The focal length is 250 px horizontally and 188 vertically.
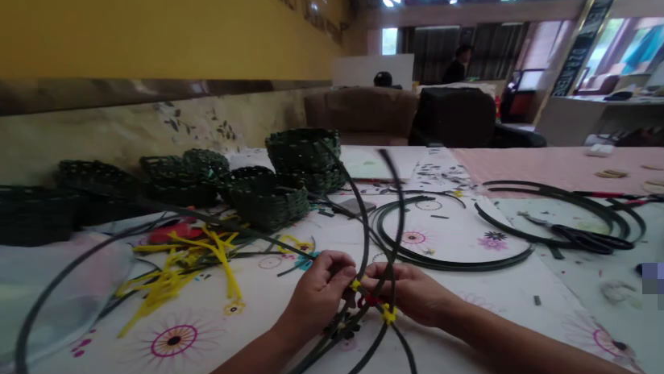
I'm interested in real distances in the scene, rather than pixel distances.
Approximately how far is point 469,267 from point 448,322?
18.6 cm

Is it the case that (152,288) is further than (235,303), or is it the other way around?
(152,288)

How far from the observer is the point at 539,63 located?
488.8 centimetres

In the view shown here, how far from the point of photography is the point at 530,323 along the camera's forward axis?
254mm

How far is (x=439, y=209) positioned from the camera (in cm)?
58.7

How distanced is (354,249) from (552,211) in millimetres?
505

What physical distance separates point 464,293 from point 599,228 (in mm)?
409

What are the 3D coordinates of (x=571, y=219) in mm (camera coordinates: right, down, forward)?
(544, 93, 506)

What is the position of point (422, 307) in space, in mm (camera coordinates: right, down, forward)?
(99, 173, 235)

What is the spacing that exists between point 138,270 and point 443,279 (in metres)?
0.534

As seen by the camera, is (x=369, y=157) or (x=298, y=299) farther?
(x=369, y=157)

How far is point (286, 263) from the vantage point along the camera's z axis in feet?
1.429

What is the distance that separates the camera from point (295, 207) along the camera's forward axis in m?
0.550

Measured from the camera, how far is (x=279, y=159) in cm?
67.5

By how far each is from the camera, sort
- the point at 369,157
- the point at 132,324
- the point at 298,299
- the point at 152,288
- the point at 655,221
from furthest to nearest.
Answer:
the point at 369,157 → the point at 655,221 → the point at 152,288 → the point at 132,324 → the point at 298,299

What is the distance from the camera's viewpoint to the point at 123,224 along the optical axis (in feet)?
2.045

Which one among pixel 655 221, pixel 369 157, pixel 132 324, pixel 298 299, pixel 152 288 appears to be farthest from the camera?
pixel 369 157

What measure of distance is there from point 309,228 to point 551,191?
0.671 metres

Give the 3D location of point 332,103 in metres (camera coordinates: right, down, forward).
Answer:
(0.016, -0.663, 1.777)

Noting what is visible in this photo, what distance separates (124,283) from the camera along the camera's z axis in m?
0.419

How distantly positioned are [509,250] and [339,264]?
33.9 cm

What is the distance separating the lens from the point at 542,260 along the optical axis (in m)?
0.373
